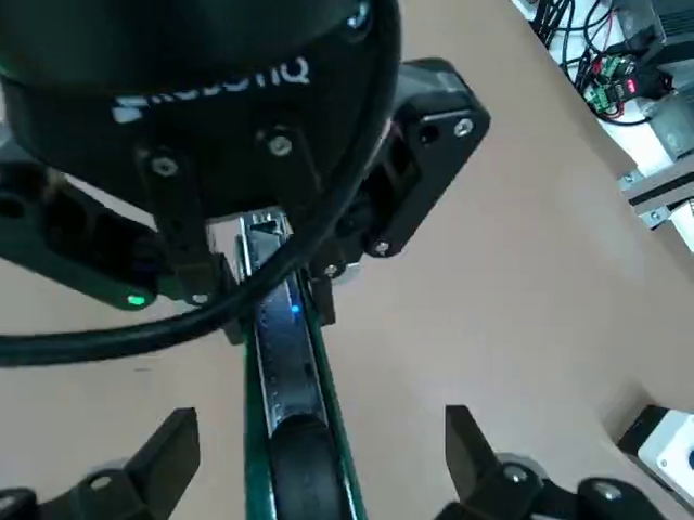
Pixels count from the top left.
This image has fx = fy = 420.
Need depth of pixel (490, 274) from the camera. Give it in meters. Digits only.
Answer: 0.54
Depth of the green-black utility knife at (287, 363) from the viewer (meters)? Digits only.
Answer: 0.14
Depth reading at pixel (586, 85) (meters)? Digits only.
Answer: 0.60
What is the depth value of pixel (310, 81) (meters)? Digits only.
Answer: 0.09
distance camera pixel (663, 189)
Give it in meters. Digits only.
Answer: 0.52
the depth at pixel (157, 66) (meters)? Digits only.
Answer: 0.08
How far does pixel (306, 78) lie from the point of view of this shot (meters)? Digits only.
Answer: 0.09
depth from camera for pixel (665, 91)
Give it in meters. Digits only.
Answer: 0.59
